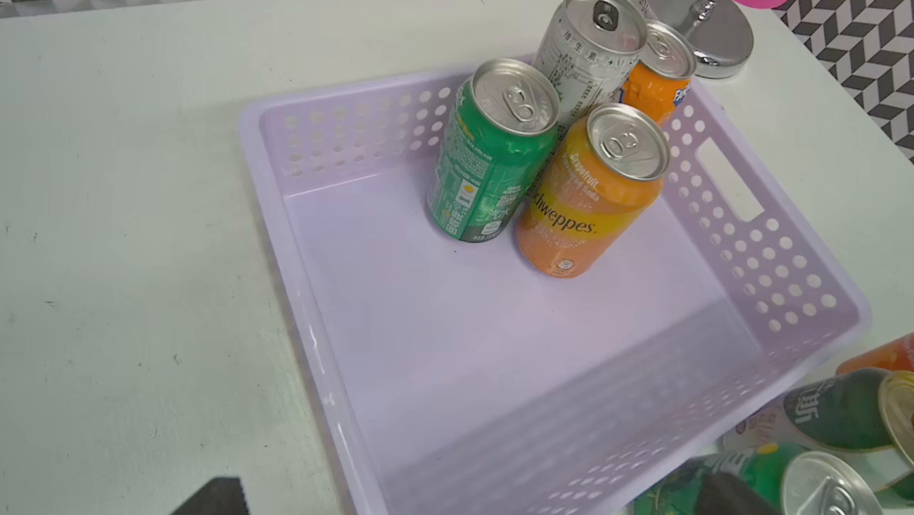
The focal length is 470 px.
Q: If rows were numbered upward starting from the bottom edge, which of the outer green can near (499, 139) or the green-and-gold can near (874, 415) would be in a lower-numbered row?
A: the green-and-gold can
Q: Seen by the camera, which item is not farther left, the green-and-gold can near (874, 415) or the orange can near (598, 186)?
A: the green-and-gold can
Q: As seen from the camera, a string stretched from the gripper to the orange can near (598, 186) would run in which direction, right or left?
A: right
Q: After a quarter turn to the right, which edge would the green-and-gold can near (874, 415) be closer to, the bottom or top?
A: bottom
